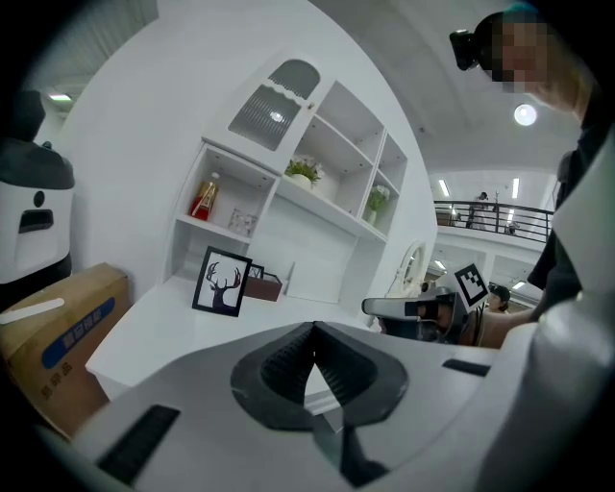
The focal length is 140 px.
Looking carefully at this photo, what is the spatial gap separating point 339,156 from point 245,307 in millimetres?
857

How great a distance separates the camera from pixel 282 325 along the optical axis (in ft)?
1.643

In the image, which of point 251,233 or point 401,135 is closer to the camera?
point 251,233

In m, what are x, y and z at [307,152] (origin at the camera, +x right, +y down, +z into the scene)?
(-0.017, -0.538, 0.716)

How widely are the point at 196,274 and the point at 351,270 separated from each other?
90.8cm

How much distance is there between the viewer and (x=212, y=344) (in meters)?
0.281

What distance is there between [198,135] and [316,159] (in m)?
0.606

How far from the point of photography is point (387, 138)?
717 mm

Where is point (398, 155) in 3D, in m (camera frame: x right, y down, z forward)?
(0.607, -0.651, 0.808)

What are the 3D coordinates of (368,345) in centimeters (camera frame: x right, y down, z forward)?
(3.1, 5.1, 6.5)

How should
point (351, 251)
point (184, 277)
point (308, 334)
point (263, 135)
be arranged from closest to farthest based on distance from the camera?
1. point (308, 334)
2. point (263, 135)
3. point (184, 277)
4. point (351, 251)

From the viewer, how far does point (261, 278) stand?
700 millimetres

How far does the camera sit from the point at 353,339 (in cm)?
7.5

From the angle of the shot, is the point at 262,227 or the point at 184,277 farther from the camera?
the point at 262,227

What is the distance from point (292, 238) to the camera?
80.8 centimetres

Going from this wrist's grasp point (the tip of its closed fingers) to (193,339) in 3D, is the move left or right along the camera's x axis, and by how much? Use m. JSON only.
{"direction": "left", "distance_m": 0.291}

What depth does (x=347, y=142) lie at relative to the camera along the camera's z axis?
1.899ft

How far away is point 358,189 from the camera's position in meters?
0.711

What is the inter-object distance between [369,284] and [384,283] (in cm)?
62.5

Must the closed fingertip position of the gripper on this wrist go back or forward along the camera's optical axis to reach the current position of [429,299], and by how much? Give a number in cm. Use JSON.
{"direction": "forward", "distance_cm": 4.6}

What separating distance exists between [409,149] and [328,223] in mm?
1319

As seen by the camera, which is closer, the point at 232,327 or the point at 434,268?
the point at 232,327

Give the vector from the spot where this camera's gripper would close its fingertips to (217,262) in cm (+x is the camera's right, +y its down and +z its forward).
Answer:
(-30.4, -1.0, 30.9)

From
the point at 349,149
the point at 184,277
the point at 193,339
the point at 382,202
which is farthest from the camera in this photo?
the point at 382,202

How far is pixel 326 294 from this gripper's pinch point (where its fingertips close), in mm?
873

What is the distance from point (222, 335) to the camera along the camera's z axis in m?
0.325

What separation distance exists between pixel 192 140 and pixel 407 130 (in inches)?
75.49
